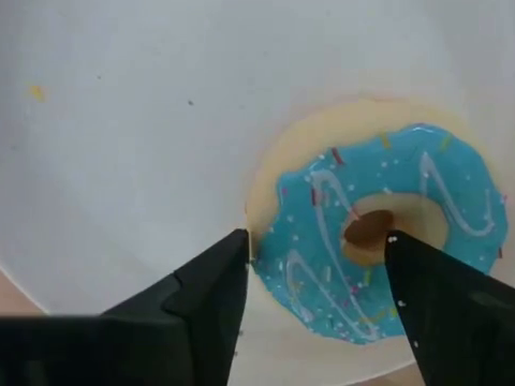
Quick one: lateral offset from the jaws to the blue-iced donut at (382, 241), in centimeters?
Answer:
Right: 1.8 cm.
